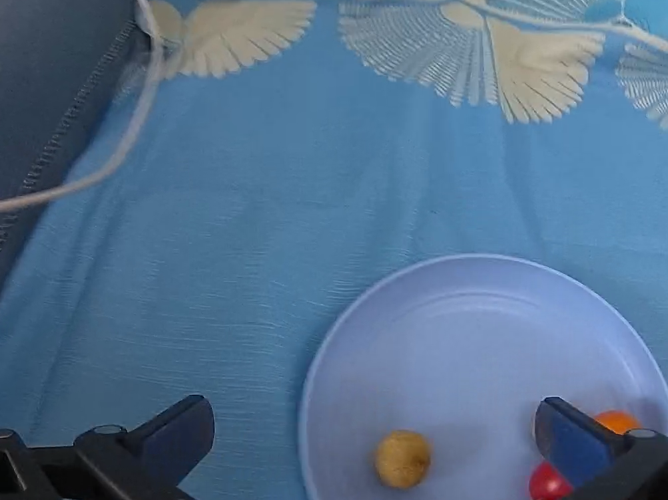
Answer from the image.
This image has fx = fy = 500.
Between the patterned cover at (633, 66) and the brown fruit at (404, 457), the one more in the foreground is the brown fruit.
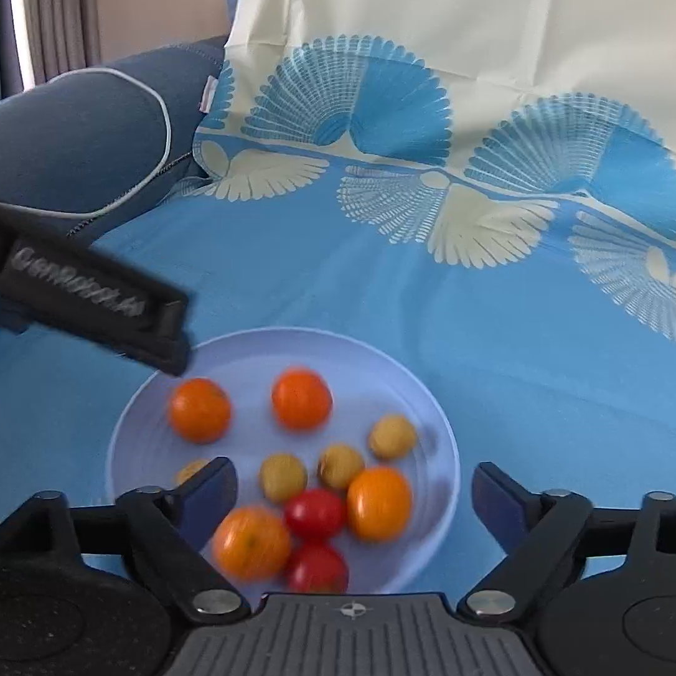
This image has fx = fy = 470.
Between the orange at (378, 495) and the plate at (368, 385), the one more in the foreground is the orange.
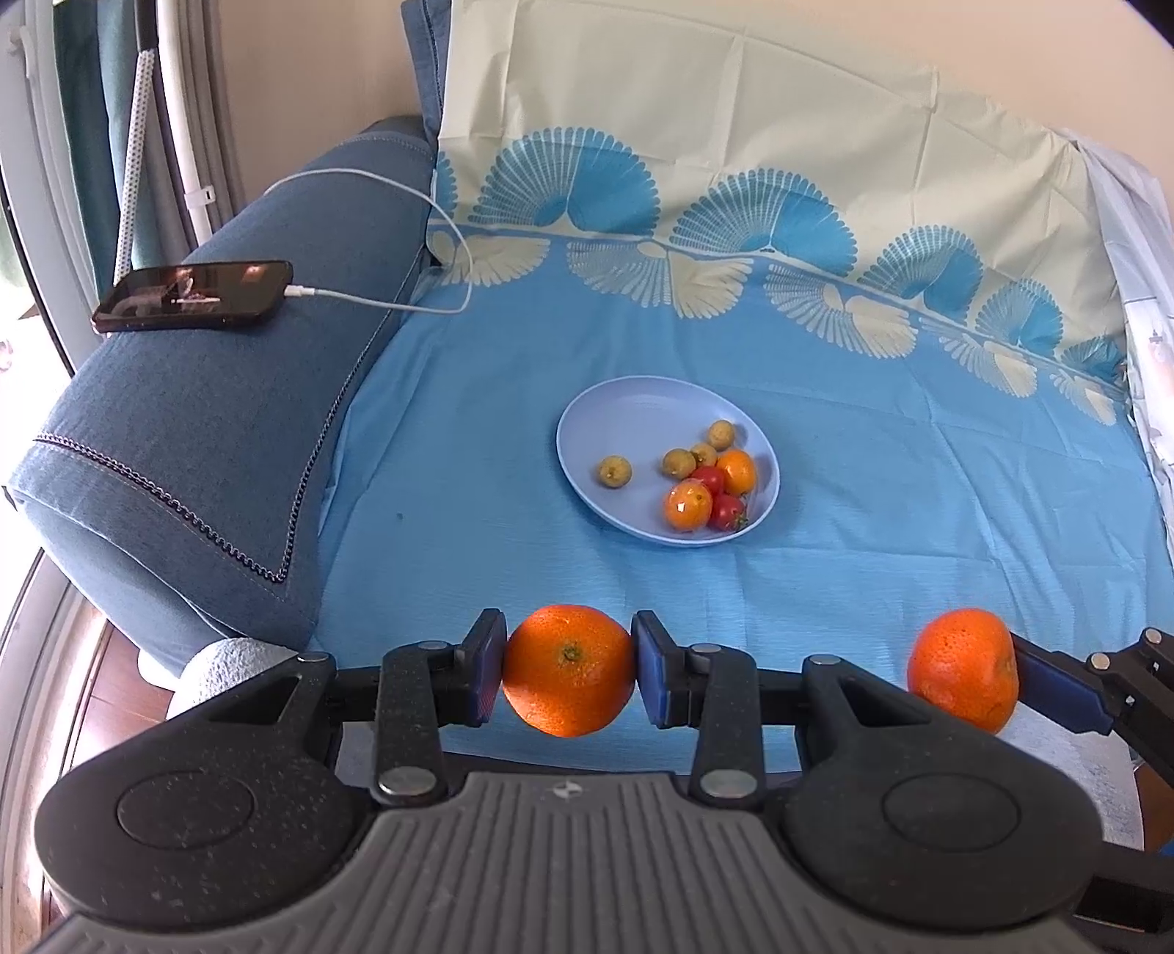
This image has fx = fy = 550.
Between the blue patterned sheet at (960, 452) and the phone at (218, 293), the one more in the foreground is the phone.
